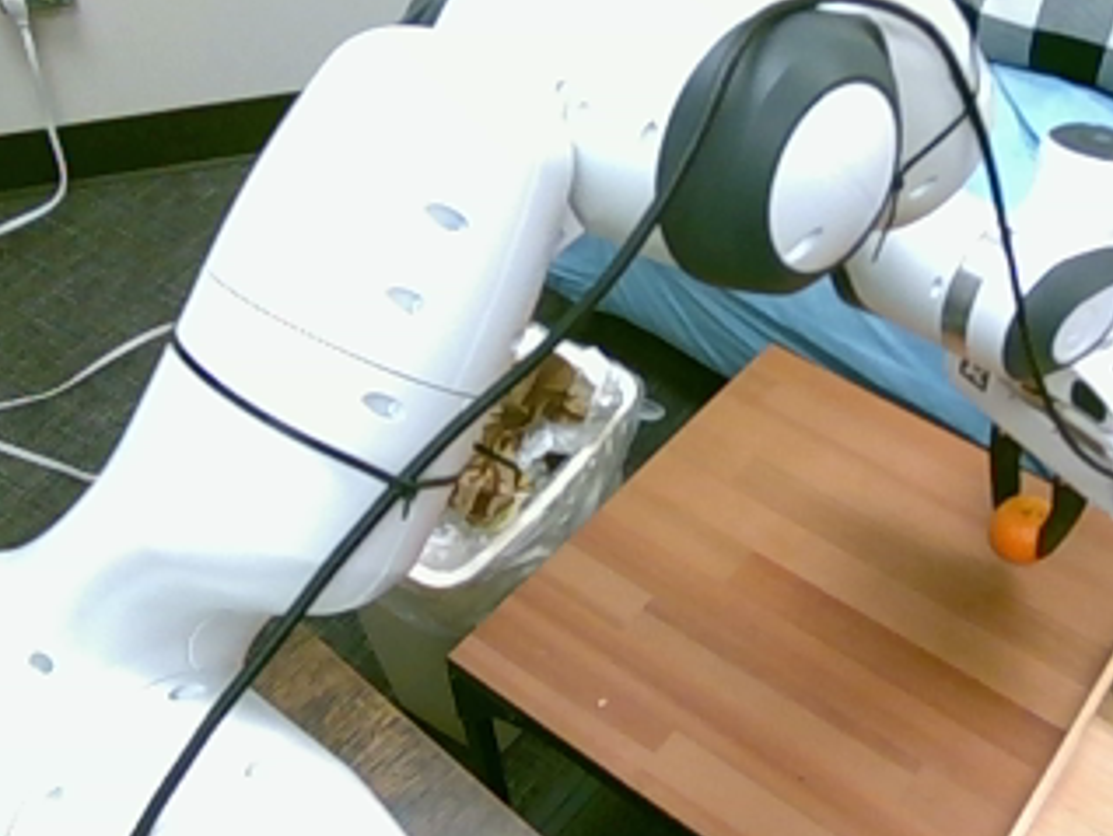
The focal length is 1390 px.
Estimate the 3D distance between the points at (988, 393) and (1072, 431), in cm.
9.0
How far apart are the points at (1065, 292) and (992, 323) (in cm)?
4.6
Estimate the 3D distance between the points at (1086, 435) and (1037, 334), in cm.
16.7
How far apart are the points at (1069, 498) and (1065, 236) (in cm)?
25.0
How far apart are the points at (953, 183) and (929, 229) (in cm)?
21.0
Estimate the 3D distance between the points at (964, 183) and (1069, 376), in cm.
30.7
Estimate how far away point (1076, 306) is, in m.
0.820
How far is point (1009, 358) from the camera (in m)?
0.837
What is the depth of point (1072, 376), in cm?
92.2
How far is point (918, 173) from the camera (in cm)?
63.2
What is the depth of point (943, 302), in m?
0.852
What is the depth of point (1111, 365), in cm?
92.1
